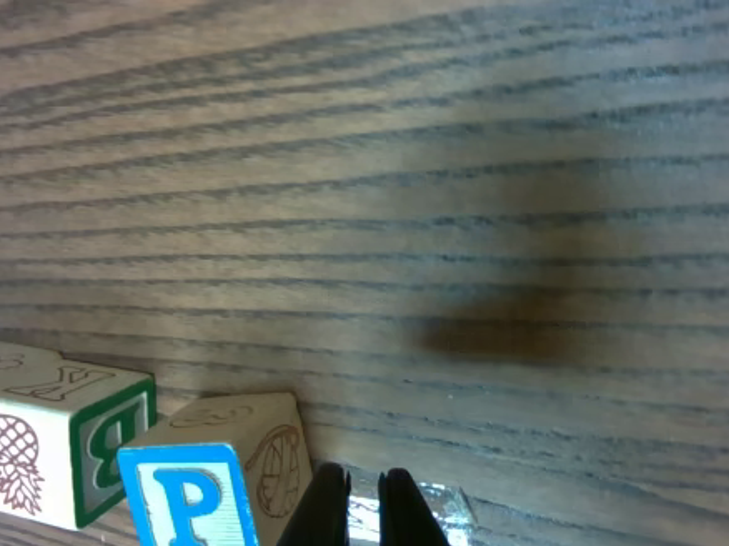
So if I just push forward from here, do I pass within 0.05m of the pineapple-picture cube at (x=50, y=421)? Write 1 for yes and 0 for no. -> 0
